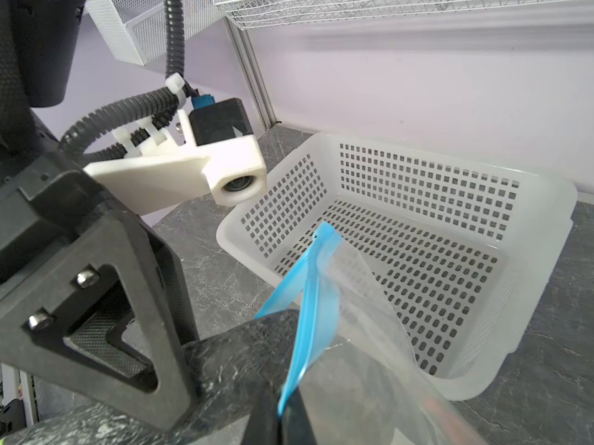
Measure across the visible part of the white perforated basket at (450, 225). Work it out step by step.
Actual size ≈ 35.9 cm
Edge pixels: (292, 151), (536, 307)
Size in the image = √((536 - 292)² + (307 - 151)²) = 290 px
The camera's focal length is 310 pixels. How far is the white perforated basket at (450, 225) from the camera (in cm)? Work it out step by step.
Depth = focal length · actual size / size in the image = 310 · 35.9 / 290 = 38.4 cm
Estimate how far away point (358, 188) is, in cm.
51.7
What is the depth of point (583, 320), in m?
0.314
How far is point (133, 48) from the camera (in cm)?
48.9
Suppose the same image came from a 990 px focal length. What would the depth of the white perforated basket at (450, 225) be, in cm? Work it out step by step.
Depth = focal length · actual size / size in the image = 990 · 35.9 / 290 = 122.6 cm
